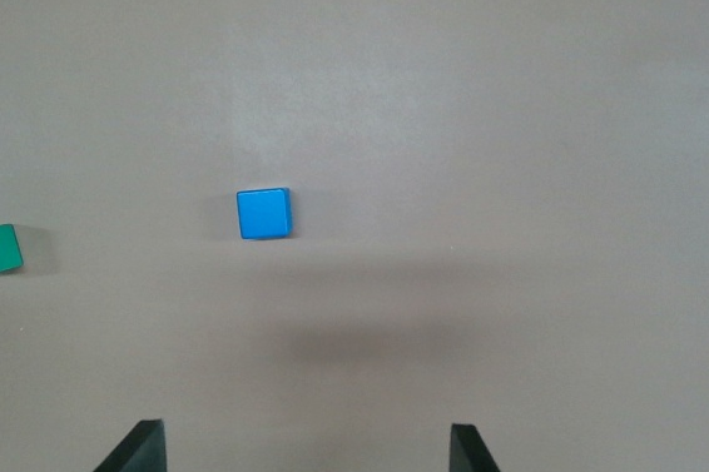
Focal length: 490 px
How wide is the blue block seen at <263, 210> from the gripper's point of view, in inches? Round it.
2 in wide.
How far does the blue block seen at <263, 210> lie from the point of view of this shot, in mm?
Somewhere near 502 mm.
